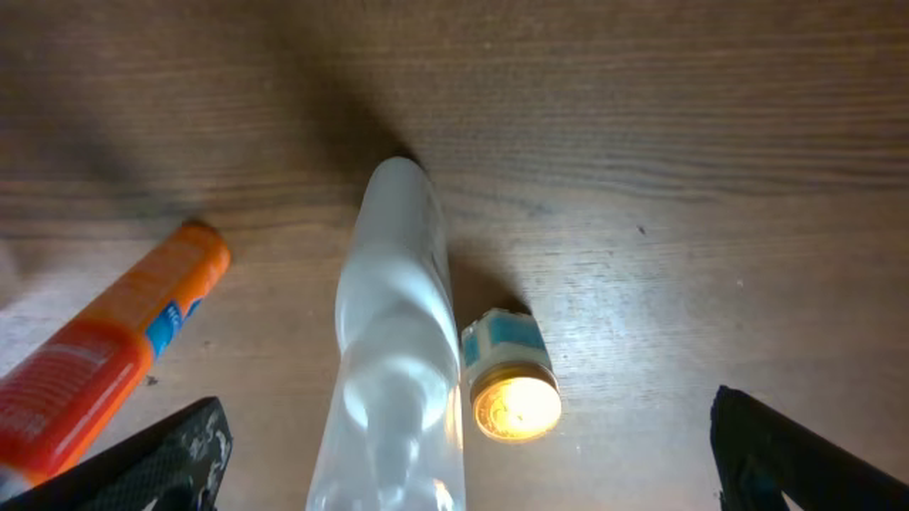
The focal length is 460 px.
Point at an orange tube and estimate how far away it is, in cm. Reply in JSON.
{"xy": [67, 388], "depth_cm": 12.2}
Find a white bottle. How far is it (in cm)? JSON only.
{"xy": [389, 466], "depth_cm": 9.0}
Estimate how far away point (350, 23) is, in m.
0.174
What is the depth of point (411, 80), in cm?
18.4
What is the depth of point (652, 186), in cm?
20.9
